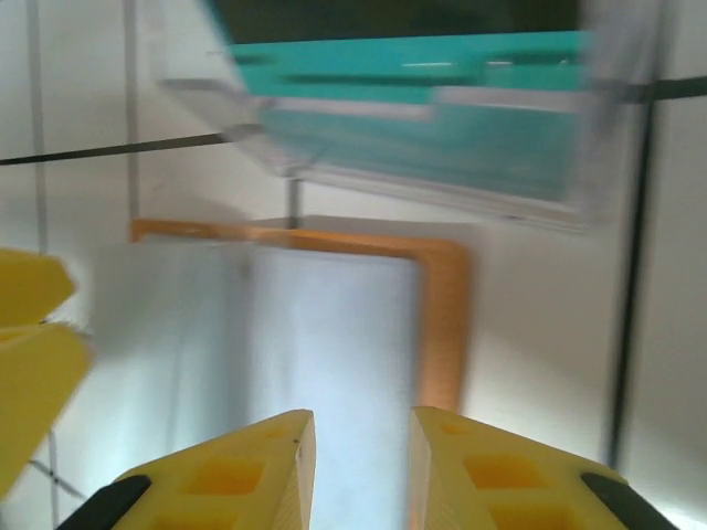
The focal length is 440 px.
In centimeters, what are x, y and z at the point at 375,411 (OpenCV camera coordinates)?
(0.6, 4.1, 12.6)

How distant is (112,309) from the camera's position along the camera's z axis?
0.728 feet

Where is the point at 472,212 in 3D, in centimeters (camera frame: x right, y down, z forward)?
(3.1, -1.5, 11.5)

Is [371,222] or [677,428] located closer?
[677,428]

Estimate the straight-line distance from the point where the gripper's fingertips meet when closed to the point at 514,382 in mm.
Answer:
44

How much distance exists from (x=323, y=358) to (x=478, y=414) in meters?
0.048

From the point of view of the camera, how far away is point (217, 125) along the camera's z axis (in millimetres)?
167

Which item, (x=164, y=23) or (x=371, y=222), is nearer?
(x=371, y=222)

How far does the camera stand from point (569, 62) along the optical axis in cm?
7.2

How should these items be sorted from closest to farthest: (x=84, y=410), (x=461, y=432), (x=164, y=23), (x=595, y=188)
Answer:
(x=461, y=432), (x=595, y=188), (x=164, y=23), (x=84, y=410)

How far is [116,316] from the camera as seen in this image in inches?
8.64

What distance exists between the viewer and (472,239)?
11.5 cm

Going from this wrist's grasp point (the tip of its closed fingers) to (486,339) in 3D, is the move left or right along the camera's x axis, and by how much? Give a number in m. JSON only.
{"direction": "right", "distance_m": 0.033}

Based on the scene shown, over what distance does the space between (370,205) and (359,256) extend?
0.016 m

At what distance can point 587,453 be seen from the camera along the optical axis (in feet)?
0.341

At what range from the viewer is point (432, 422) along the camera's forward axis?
80 millimetres

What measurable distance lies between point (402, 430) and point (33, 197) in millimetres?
268

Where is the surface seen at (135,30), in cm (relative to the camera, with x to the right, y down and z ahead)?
(-9.7, -10.7, 19.2)

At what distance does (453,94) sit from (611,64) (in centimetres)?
3.4

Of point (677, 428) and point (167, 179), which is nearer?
point (677, 428)

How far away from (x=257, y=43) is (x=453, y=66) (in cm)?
5.1

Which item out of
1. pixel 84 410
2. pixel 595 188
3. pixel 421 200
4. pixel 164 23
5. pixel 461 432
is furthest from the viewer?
pixel 84 410

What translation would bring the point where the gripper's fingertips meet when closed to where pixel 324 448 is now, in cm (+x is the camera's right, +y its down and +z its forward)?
(-1.1, 2.2, 4.5)

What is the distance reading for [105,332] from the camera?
0.227m

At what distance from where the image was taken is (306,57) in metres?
0.102

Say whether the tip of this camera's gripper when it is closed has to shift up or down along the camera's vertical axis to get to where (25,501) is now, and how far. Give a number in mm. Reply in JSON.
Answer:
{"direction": "down", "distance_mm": 130}

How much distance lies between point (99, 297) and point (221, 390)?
0.353ft
